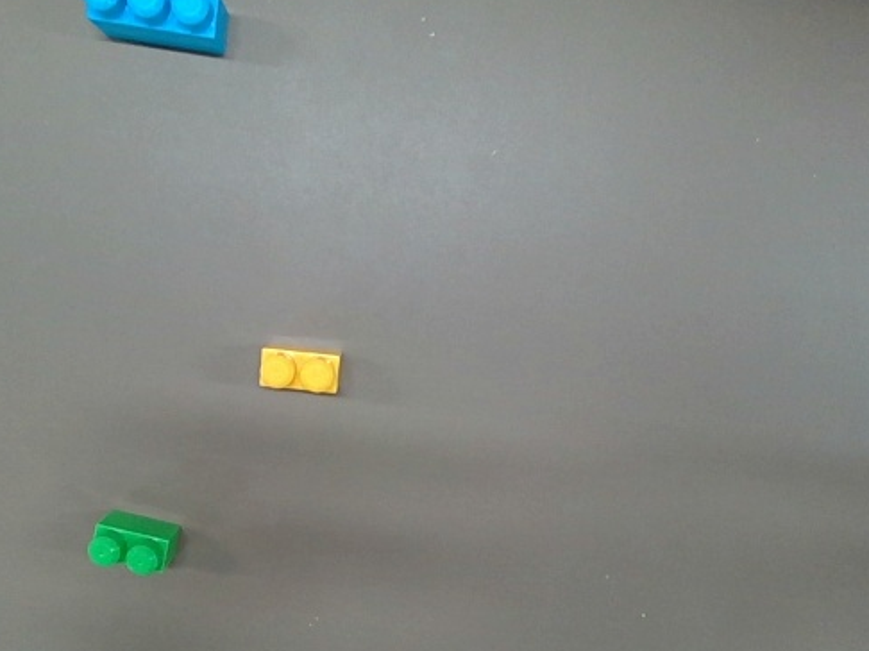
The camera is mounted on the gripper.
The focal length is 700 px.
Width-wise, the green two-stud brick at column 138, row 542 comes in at 4.8 centimetres.
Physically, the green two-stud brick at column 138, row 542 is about 6.8 centimetres in length.
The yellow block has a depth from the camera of 54.1 centimetres.
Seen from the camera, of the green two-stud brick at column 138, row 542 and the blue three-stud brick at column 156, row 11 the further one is the green two-stud brick.
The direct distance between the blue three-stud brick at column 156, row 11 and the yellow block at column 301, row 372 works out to 27.8 centimetres.
